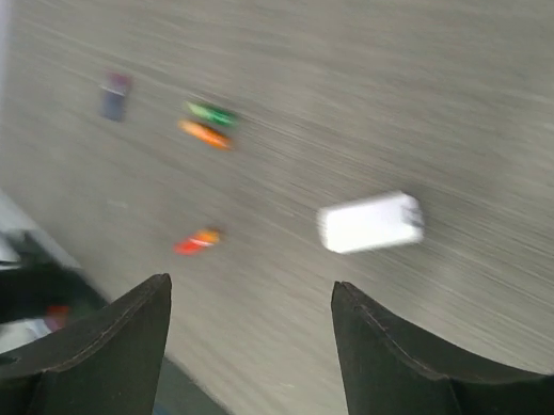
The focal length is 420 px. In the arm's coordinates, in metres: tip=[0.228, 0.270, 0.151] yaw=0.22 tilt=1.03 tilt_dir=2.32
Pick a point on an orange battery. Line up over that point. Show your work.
Orange battery: pixel (193, 128)
Spot straight below the gripper: (393, 263)
Offset right in the picture ≈ -0.161 m
Offset up in the picture ≈ 0.099 m
Picture right, in the arm's axes = (cos(yaw), sin(yaw)) = (cos(0.22), sin(0.22)) = (0.976, 0.218)
Picture up, in the arm's axes = (-sin(yaw), cos(yaw)) = (-0.218, 0.976)
Move = offset right · picture right + offset up · picture up = -0.161 · (0.976, 0.218) + 0.099 · (-0.218, 0.976) = (-0.179, 0.062) m
New position = tip + move = (0.228, 0.270) + (-0.179, 0.062) = (0.049, 0.332) m
Length of the move = √((-0.179)² + 0.062²) = 0.189 m
Already lined up (within 0.02 m)? 0.189 ≥ 0.02, so no
